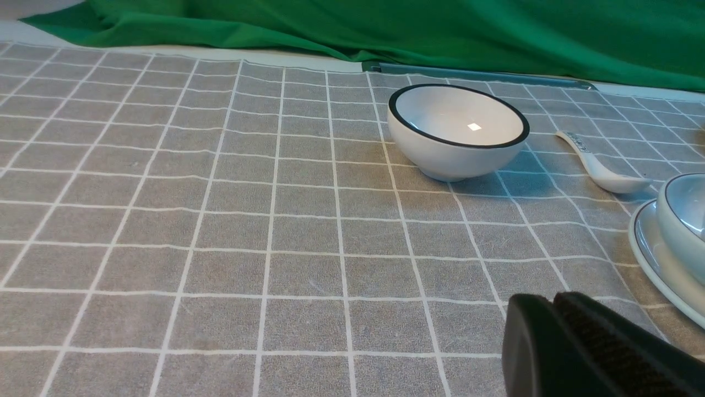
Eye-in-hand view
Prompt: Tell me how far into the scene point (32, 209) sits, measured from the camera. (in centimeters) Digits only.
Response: 32.6

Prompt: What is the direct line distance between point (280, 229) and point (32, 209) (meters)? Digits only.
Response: 0.161

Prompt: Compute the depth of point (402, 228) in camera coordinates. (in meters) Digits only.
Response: 0.355

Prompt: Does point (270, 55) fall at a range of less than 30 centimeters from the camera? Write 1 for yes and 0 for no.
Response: 0

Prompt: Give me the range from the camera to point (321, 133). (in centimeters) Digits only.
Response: 45.6

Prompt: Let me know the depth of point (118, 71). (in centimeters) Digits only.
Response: 51.0

